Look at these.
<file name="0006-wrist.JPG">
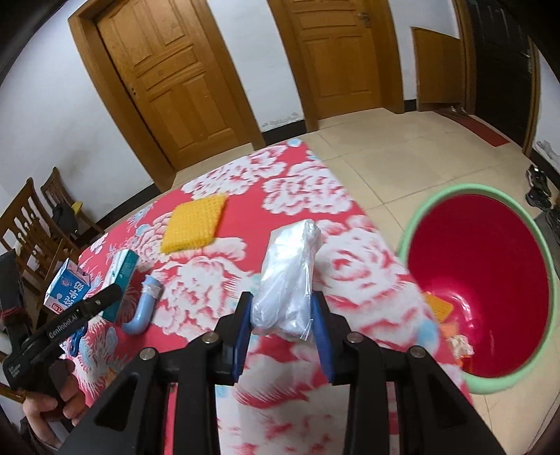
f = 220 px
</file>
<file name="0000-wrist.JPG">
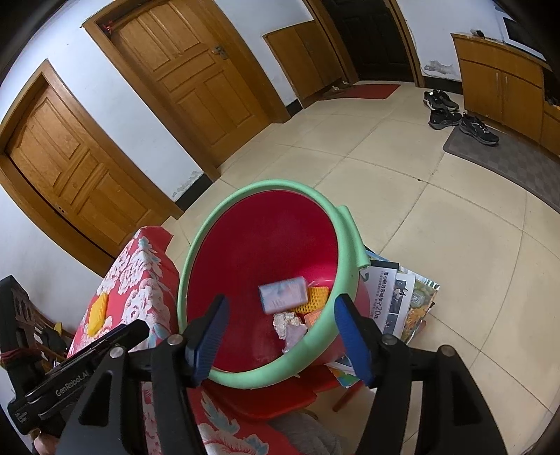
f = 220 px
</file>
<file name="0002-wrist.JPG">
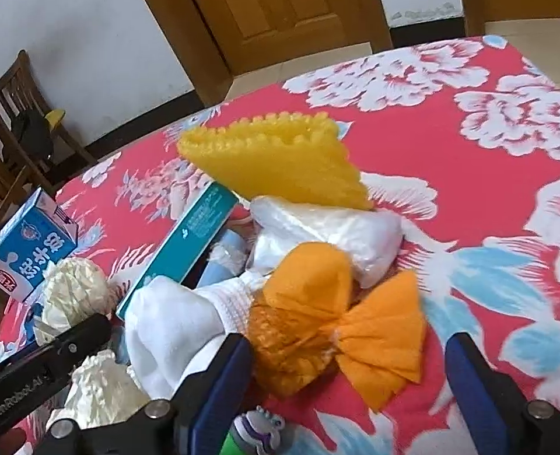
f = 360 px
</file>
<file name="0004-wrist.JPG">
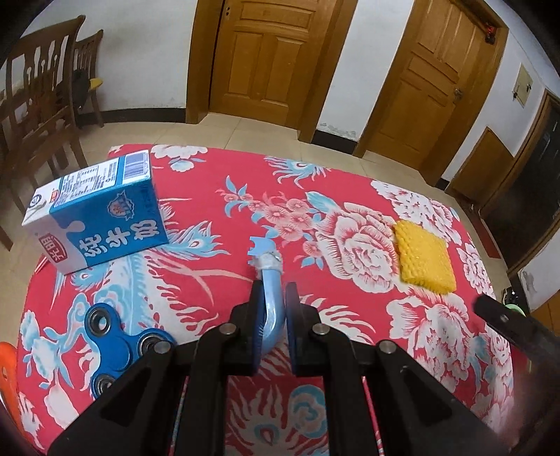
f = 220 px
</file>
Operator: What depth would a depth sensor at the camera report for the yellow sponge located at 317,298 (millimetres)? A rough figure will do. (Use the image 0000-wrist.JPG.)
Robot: 412
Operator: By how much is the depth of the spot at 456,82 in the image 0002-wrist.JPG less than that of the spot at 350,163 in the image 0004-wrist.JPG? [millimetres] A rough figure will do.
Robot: 1242
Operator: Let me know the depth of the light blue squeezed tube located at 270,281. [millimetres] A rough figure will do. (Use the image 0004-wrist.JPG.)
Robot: 116
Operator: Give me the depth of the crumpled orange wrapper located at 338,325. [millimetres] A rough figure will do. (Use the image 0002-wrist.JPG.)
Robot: 124
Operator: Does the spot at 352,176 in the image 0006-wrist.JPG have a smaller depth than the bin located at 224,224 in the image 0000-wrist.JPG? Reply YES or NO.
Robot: NO.
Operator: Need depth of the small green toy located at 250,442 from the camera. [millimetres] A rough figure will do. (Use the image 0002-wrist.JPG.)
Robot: 119
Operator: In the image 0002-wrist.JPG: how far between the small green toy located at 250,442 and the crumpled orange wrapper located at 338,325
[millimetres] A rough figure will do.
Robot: 58
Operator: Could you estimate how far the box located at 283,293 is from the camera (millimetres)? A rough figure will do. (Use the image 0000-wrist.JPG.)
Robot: 416
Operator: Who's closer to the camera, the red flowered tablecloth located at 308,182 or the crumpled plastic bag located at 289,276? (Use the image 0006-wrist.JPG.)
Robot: crumpled plastic bag
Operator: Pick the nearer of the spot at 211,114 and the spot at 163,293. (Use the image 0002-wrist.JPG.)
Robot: spot at 163,293
